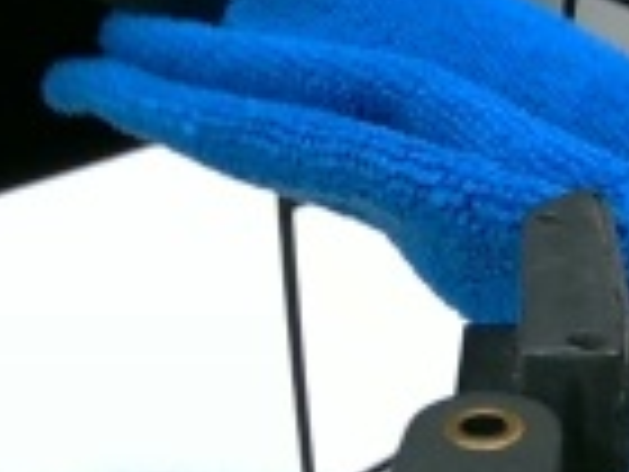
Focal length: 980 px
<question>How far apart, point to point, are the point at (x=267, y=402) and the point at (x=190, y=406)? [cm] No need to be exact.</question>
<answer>4 centimeters</answer>
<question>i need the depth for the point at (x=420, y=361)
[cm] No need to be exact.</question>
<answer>50 centimeters</answer>
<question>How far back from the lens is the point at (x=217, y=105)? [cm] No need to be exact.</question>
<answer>17 centimeters</answer>
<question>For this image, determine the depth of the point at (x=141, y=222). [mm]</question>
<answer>612 millimeters</answer>
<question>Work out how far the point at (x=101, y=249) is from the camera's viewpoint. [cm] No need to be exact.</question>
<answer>59 centimeters</answer>
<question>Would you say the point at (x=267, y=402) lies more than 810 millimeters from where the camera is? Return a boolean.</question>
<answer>False</answer>
